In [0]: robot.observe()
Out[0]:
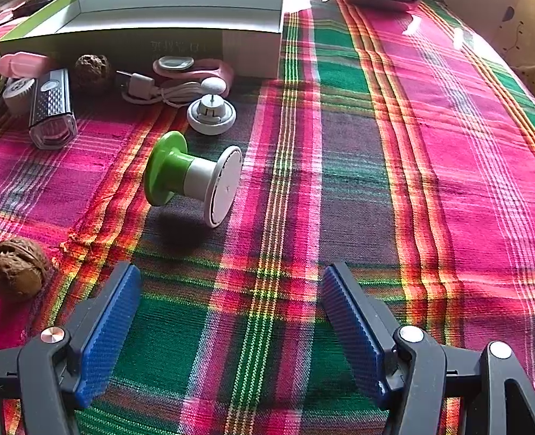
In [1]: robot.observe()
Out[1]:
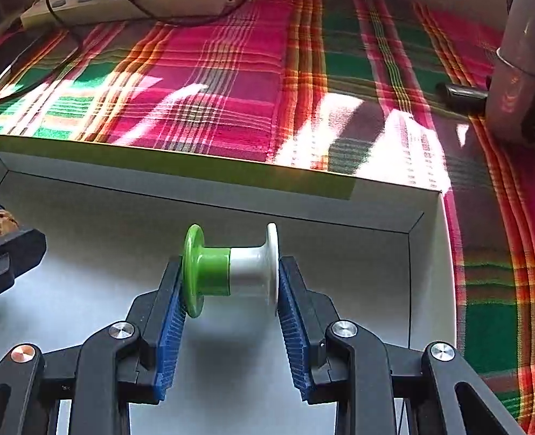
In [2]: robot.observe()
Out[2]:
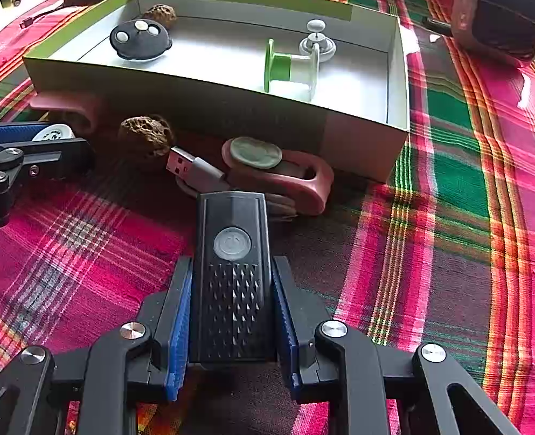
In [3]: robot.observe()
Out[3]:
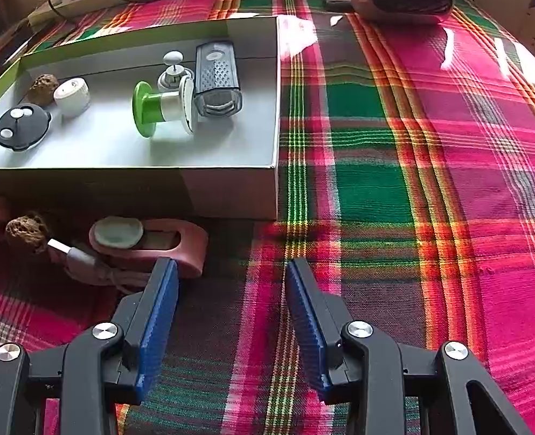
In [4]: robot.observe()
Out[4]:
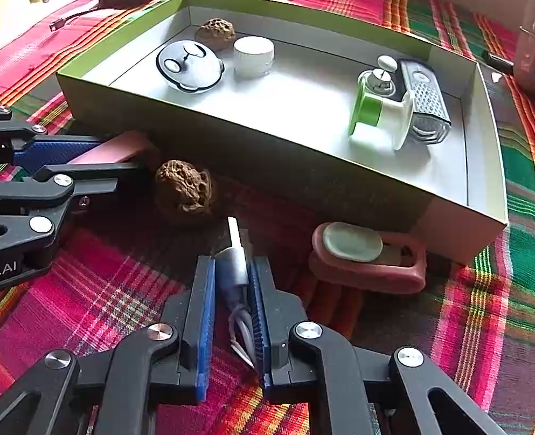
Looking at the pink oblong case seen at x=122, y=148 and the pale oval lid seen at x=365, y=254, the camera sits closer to the pale oval lid.
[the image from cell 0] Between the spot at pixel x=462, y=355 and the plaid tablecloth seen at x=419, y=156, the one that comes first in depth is the spot at pixel x=462, y=355.
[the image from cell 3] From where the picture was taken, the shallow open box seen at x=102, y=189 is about 13.8 cm away.
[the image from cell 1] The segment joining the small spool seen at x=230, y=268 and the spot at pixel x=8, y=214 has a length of 9.8 cm.
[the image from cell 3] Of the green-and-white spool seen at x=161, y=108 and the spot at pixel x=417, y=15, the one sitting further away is the spot at pixel x=417, y=15.
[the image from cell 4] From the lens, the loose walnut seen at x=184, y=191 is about 12.3 cm away.
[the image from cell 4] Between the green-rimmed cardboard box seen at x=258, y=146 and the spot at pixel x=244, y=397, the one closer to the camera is the spot at pixel x=244, y=397.
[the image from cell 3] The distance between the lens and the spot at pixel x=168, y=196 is 13.9 cm.
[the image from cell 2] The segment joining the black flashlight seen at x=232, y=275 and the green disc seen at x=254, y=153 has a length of 5.5 cm.
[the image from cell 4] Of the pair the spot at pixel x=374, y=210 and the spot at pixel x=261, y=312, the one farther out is the spot at pixel x=374, y=210.
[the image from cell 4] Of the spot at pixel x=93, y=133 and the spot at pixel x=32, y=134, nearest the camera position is the spot at pixel x=32, y=134.
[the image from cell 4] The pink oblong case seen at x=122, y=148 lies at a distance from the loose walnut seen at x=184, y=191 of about 4.3 cm.
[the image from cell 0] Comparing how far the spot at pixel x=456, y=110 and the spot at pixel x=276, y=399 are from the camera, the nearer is the spot at pixel x=276, y=399.
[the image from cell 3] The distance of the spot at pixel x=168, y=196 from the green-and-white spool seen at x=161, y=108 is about 6.0 cm.
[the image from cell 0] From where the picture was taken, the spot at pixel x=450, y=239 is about 14.4 cm away.
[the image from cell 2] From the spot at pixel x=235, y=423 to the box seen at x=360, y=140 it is 12.6 cm.
